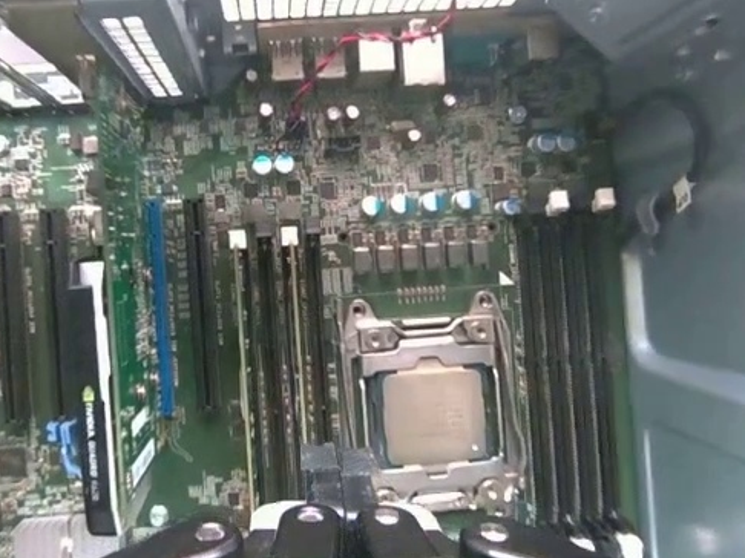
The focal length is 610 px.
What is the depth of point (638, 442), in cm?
26.6
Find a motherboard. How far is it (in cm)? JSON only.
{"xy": [144, 301], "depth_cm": 23.7}
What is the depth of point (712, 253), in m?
0.221
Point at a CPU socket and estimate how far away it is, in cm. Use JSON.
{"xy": [428, 379], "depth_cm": 26.1}
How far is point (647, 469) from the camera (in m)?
0.263
